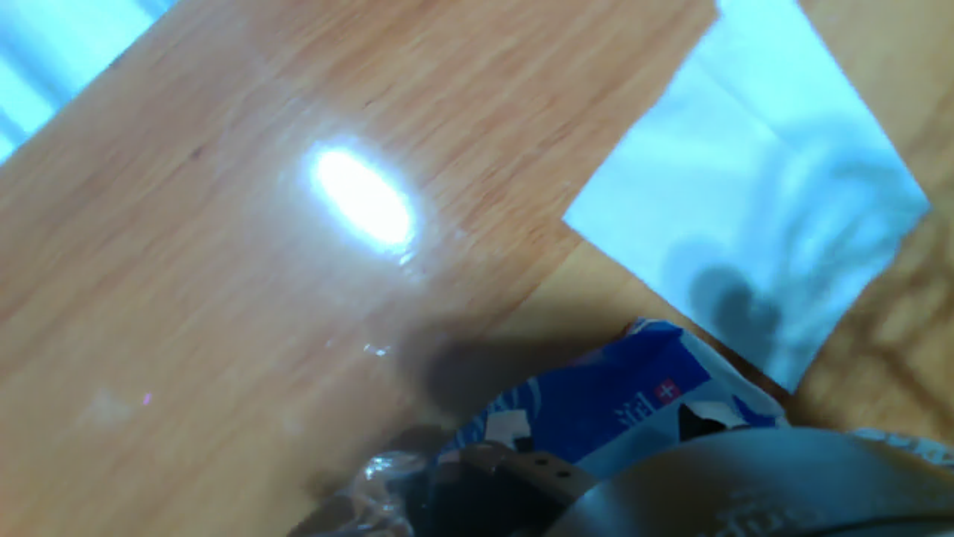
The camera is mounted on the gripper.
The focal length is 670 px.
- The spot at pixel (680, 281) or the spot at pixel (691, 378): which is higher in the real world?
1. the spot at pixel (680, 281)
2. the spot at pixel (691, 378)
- 2.
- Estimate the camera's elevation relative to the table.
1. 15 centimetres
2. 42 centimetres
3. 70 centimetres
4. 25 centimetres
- 4.
